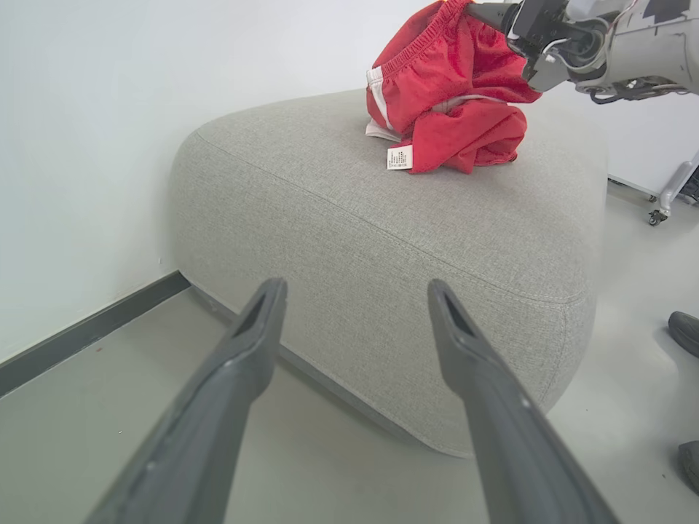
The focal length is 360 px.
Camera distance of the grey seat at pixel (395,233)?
roughly 0.361 metres
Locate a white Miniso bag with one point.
no white Miniso bag visible
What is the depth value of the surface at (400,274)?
roughly 0.355 metres
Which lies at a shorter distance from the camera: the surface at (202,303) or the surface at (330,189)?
the surface at (330,189)
